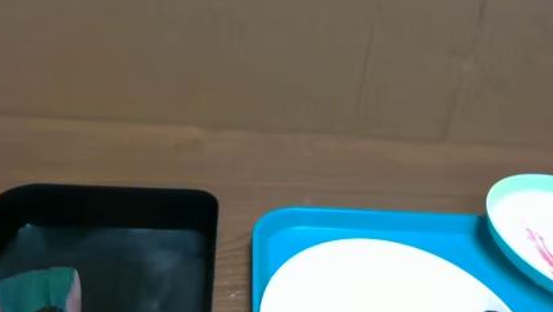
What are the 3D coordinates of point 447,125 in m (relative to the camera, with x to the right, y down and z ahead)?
(0.262, -0.045, 0.642)

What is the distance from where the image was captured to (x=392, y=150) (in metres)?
0.599

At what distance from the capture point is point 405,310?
31.4 centimetres

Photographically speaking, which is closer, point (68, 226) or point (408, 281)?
point (408, 281)

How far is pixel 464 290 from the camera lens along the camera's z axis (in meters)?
0.318

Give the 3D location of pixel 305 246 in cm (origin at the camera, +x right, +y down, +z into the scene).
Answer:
(2.7, 8.4, 38.3)

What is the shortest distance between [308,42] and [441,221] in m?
0.300

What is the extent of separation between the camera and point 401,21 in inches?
22.56

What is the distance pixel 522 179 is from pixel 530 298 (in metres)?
0.159

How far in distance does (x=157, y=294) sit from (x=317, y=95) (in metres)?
0.389

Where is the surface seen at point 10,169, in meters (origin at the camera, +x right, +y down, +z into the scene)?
(-0.299, 0.015, 0.461)

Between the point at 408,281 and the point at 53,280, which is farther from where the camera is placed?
the point at 408,281

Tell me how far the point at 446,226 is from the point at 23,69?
0.580m

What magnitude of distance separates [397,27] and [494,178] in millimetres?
240

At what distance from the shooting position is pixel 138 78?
59.0 cm

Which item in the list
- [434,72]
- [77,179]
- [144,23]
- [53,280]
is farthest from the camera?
[434,72]

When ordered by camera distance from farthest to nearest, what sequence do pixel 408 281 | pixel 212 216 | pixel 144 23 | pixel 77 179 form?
pixel 144 23, pixel 77 179, pixel 212 216, pixel 408 281

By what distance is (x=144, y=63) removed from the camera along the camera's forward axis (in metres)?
0.581

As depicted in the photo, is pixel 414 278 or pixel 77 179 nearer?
pixel 414 278

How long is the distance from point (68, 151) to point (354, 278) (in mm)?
382

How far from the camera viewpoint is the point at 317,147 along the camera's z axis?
23.04 inches

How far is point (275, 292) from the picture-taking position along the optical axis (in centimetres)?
29.6

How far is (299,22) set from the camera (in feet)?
1.863
